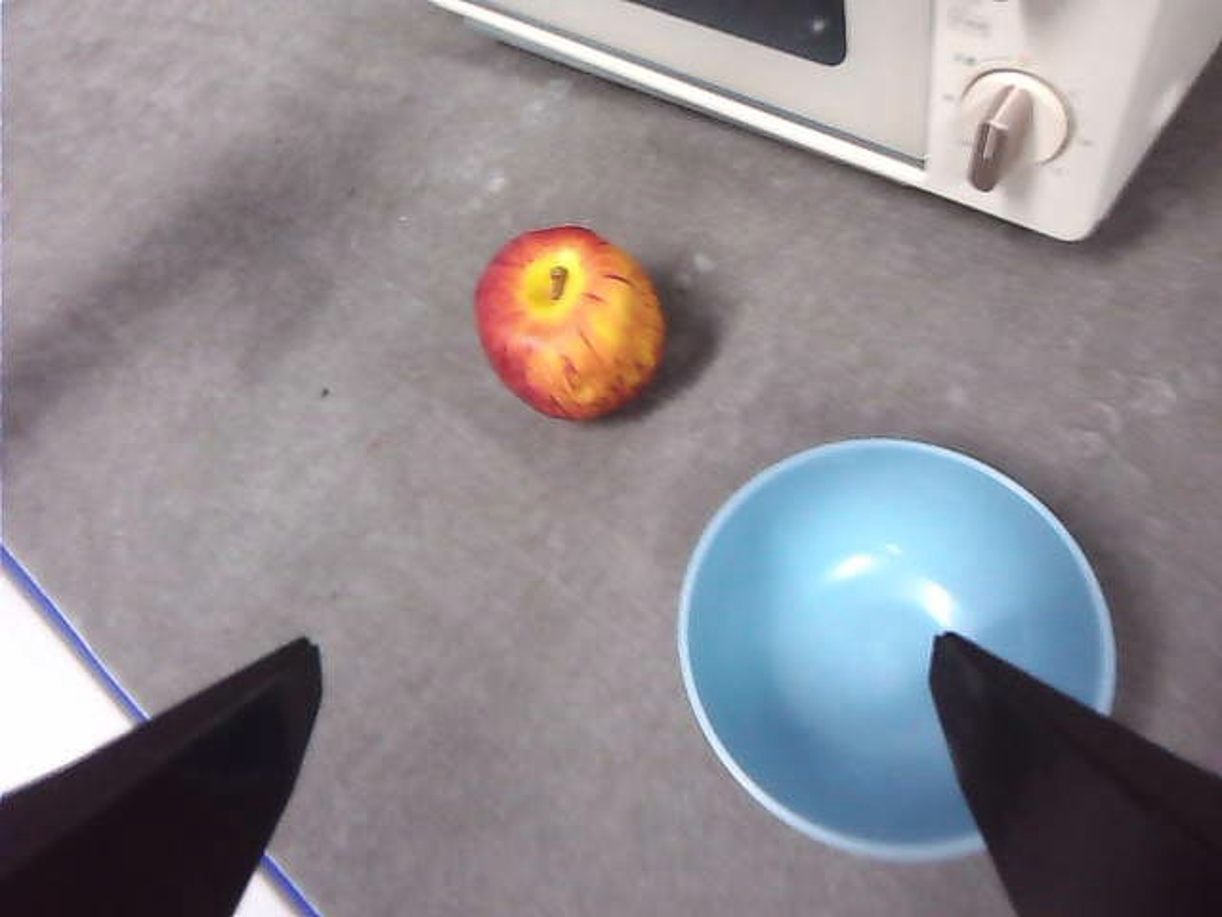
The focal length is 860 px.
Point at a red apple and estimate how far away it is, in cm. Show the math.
Location: (571, 319)
Endpoints: (500, 253), (640, 393)
Span in pixels = √((640 - 500)² + (393 - 253)²) = 198 px
Real span ≈ 7.8 cm
Depth = focal length · real span / span in pixels = 860 · 7.8 / 198 = 33.9 cm
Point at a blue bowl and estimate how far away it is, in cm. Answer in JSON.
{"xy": [894, 639], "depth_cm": 29.9}
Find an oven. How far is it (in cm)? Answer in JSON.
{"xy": [898, 77], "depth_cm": 30.8}
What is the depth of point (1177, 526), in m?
0.295
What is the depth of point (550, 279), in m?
0.332
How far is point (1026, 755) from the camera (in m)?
0.097
